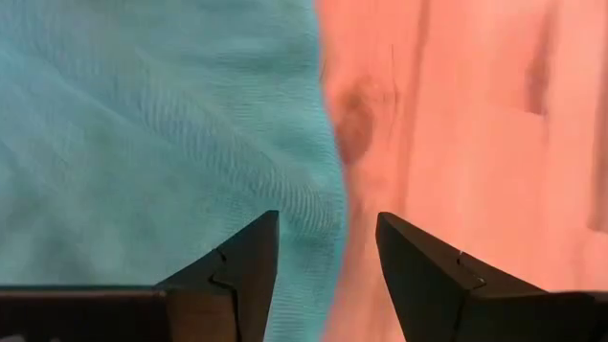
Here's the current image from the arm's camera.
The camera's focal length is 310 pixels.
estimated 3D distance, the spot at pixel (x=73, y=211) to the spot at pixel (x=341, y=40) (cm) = 12.0
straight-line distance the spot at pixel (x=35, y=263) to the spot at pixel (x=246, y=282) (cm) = 9.0
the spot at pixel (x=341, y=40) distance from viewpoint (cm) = 12.8
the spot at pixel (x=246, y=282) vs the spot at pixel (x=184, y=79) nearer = spot at pixel (x=246, y=282)
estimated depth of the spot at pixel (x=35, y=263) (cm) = 10.4
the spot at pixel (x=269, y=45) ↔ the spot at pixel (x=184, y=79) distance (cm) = 3.5
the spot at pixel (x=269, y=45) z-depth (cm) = 11.9
